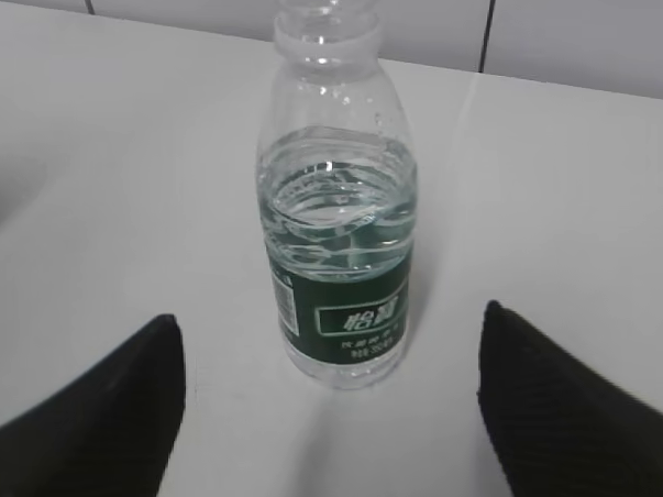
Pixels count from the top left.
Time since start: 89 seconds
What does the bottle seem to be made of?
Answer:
The bottle seems to be made of clear plastic.
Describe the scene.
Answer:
A clear bottle partly filled with water stands upright on a plain, pale surface. It has a dark green label with white writing. Two dark gripper fingers reach in from the lower corners.
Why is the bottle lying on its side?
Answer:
The bottle isn't on its side; it is standing upright.
Let me know the depth of point x=482, y=258. (in centimetres)
Answer:
~30.8 cm
Is point x=561, y=365 or the bottle located at x=336, y=235 the nearer one?
Answer:
point x=561, y=365
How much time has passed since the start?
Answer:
89 seconds
